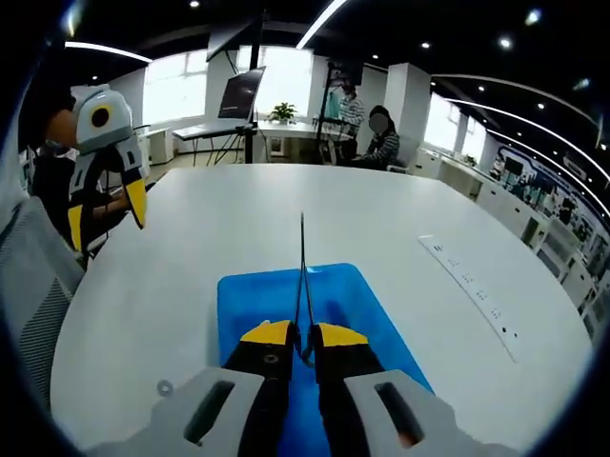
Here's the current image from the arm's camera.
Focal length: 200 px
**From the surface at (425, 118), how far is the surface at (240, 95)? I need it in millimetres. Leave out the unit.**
4321

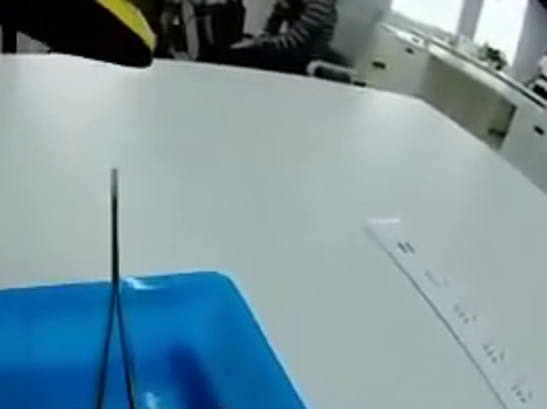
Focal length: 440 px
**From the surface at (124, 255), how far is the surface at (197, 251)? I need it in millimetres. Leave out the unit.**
52

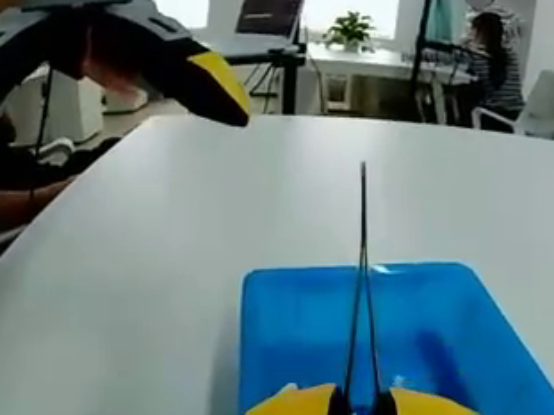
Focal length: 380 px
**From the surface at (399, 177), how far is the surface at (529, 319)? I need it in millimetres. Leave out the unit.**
253

